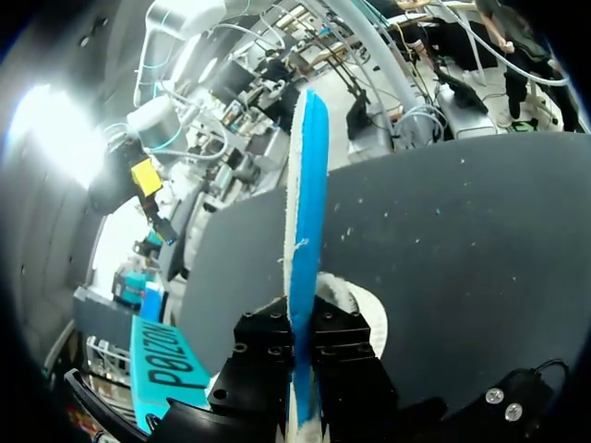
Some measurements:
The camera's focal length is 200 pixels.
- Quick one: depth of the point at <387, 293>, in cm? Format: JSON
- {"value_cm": 14.9}
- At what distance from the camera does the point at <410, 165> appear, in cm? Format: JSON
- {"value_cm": 18.2}
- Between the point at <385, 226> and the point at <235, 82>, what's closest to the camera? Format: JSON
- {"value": "point at <385, 226>"}
